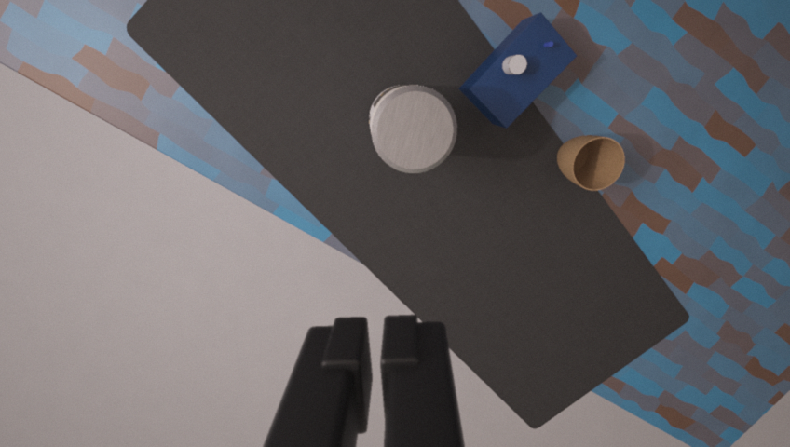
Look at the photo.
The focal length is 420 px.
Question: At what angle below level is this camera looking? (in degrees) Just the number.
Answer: 71

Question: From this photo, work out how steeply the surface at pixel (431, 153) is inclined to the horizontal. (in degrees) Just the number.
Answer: 0

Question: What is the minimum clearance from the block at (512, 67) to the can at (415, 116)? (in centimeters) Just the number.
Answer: 3.2

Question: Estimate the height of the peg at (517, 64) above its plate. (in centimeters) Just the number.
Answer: 1.8

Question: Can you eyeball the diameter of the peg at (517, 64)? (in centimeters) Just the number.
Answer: 1.6

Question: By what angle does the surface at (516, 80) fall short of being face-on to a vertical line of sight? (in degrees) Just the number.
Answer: 0

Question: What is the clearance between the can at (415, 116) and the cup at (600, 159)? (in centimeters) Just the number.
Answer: 13.1

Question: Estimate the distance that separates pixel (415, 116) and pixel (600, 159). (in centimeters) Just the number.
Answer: 23.8

